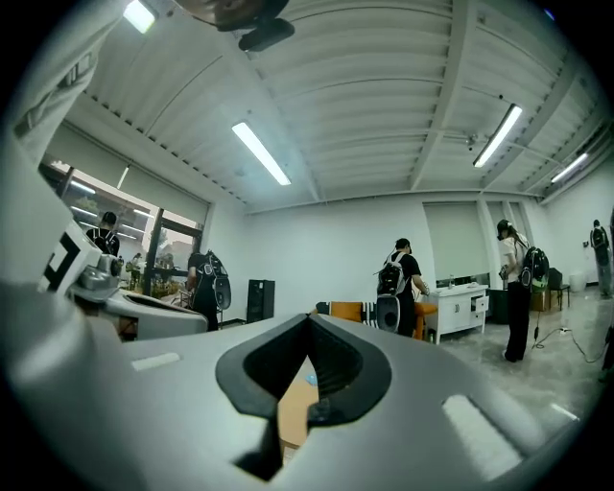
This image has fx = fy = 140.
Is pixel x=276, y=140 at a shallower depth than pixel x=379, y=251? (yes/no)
yes

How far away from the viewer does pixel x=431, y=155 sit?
1.46 metres

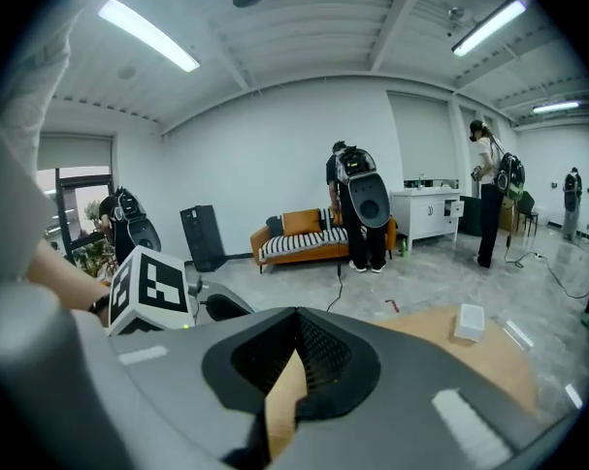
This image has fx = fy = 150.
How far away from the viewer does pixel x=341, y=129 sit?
1.76 metres

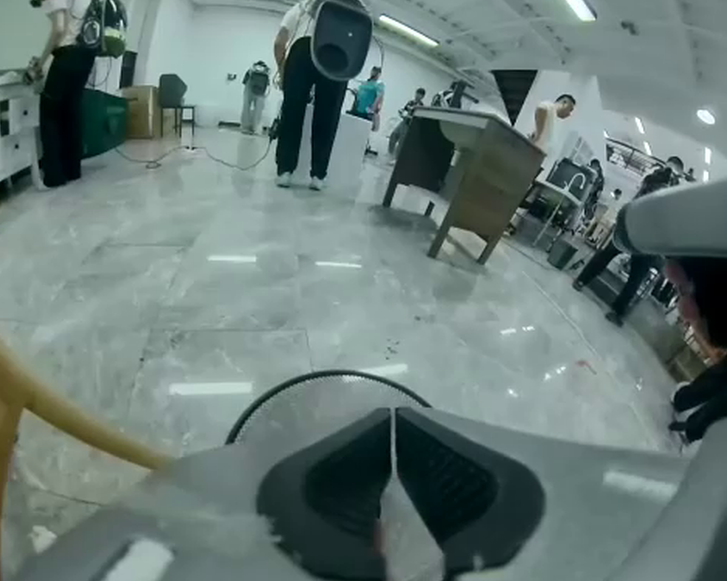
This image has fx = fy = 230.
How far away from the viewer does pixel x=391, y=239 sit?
1.23 metres

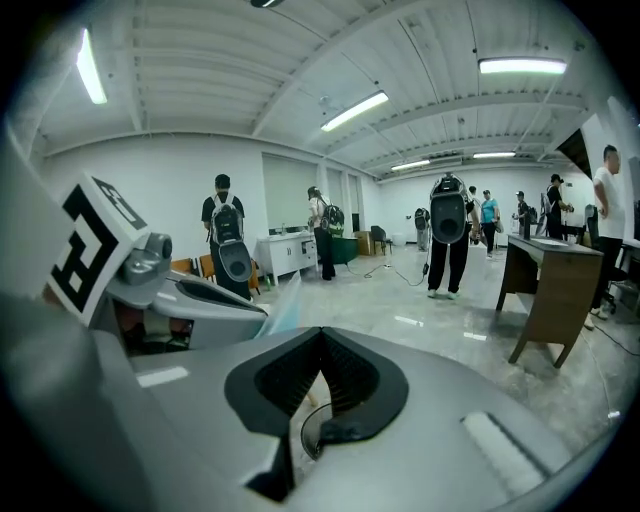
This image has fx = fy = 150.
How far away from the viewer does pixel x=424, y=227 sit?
3.86 metres

